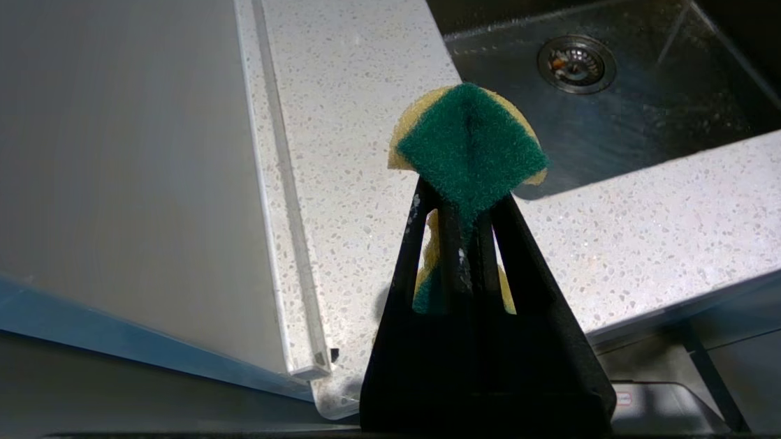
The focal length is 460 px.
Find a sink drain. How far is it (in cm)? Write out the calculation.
Position in the image: (576, 63)
Edge pixels: (538, 64), (615, 64)
Apparent size = 615 - 538 = 77 px
Physical size ~ 11.7 cm
Depth = focal length * physical size / apparent size = 460 * 11.7 / 77 = 69.9 cm
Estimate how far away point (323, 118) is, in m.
0.380
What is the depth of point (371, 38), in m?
0.425
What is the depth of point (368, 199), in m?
0.346
